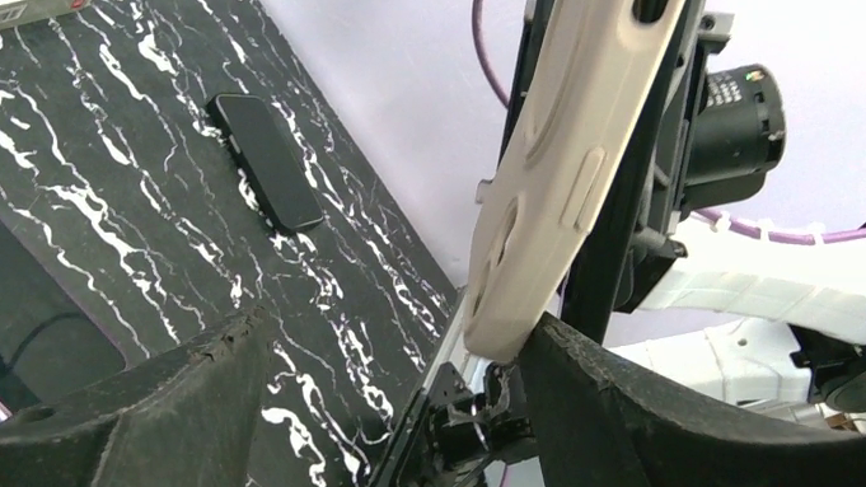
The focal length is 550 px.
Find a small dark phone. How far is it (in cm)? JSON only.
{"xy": [260, 141], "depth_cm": 54.7}
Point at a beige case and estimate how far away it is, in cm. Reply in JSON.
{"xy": [600, 54], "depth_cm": 9.6}
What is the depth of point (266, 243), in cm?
50.1
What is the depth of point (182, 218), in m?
0.436
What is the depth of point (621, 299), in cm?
32.2
